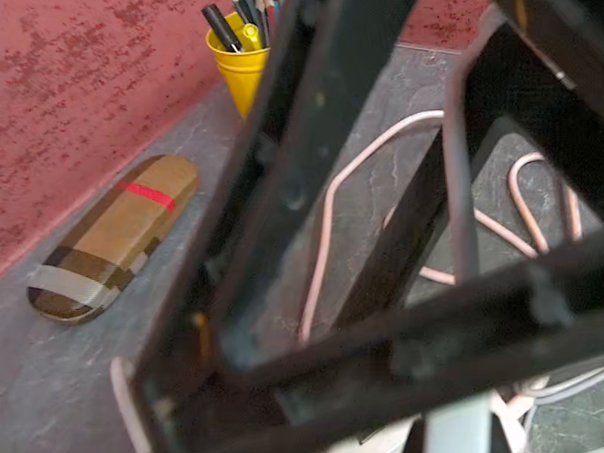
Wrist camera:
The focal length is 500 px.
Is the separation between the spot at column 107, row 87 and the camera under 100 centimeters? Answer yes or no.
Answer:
yes
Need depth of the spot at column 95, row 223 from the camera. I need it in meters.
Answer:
0.488 meters or so.
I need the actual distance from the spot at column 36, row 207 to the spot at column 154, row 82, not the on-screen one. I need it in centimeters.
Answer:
Straight line: 16.4 centimeters.
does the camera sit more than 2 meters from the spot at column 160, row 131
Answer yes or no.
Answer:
no
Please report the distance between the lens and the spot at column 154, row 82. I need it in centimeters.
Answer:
The depth is 63.0 centimeters.
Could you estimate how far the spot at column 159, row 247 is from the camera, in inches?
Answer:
The spot at column 159, row 247 sits about 20.0 inches away.
